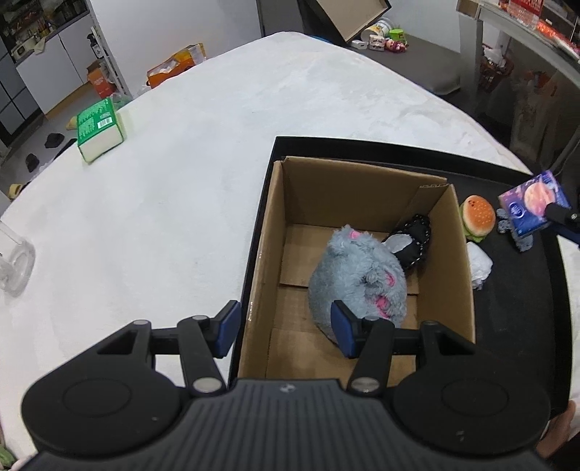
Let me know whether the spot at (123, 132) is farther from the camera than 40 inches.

No

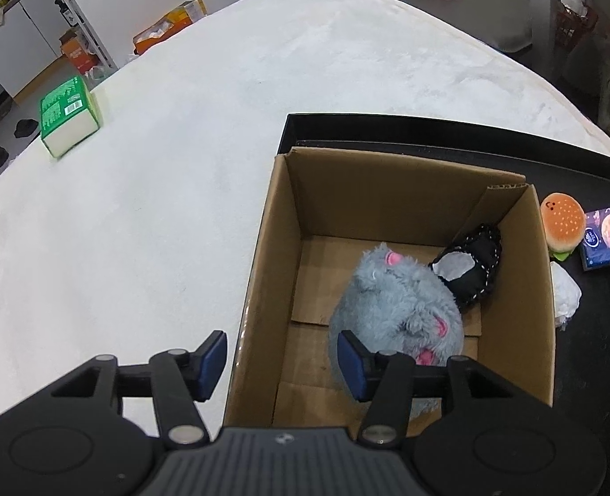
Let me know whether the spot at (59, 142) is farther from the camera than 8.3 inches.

Yes

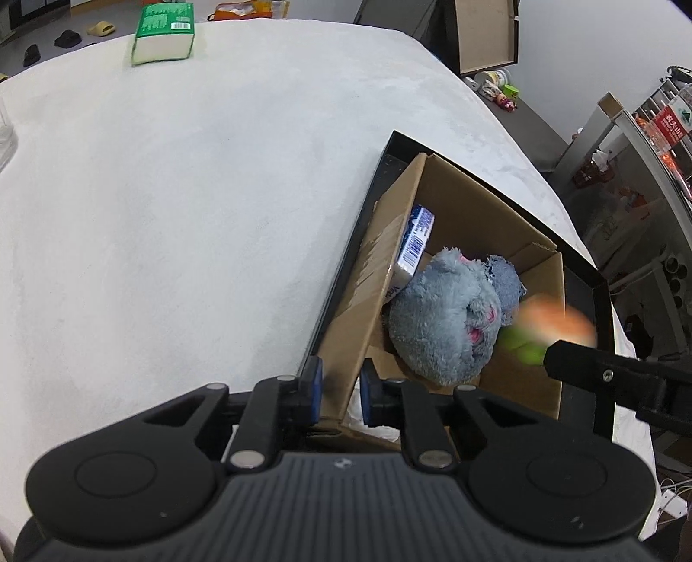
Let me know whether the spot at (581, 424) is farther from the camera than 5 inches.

Yes

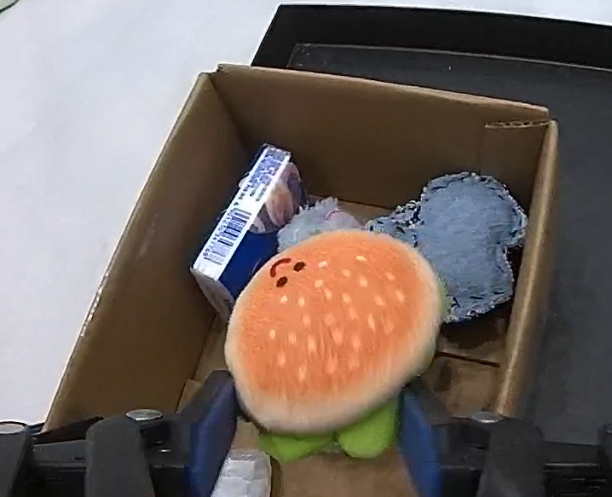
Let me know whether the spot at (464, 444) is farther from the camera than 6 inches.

No

